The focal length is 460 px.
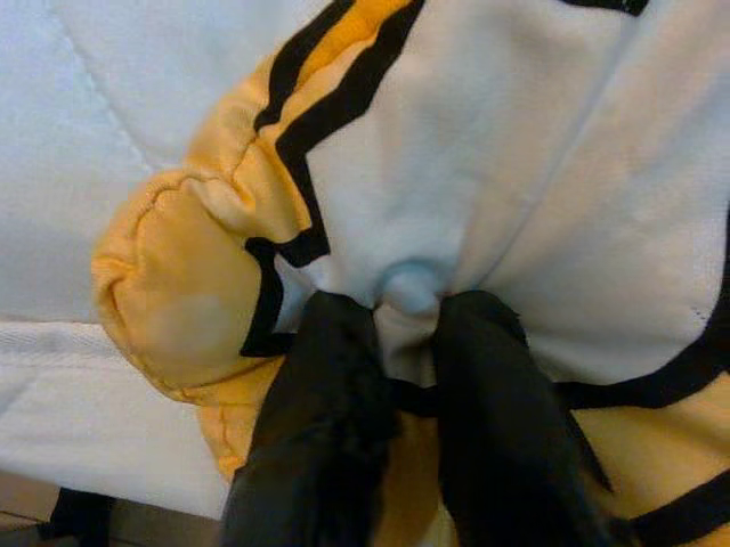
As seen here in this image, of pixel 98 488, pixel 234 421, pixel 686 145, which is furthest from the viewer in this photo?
pixel 98 488

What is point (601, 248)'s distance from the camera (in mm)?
74

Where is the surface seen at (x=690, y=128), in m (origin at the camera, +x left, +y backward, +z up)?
(-0.046, -0.065, 0.020)

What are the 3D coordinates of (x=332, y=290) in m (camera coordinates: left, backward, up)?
(0.006, -0.084, -0.003)

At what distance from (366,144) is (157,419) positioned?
0.084 m

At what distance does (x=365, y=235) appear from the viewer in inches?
3.07

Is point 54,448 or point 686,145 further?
point 54,448

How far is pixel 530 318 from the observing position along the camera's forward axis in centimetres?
8.5

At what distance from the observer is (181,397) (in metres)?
0.091

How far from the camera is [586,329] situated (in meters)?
0.081

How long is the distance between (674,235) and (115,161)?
11.0cm

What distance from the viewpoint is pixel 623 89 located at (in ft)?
0.217

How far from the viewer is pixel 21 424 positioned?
118mm

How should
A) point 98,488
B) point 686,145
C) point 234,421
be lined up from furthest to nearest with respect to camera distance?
point 98,488, point 234,421, point 686,145

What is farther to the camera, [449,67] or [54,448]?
[54,448]

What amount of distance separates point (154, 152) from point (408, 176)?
0.062 meters

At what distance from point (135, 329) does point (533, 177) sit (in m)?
0.069

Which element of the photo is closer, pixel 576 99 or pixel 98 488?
pixel 576 99

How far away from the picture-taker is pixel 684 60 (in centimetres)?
6.3

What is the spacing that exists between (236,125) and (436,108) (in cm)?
3.6

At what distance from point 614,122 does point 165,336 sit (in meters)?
0.078

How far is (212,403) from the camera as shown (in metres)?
0.093

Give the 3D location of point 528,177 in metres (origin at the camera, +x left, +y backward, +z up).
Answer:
(-0.026, -0.073, 0.015)
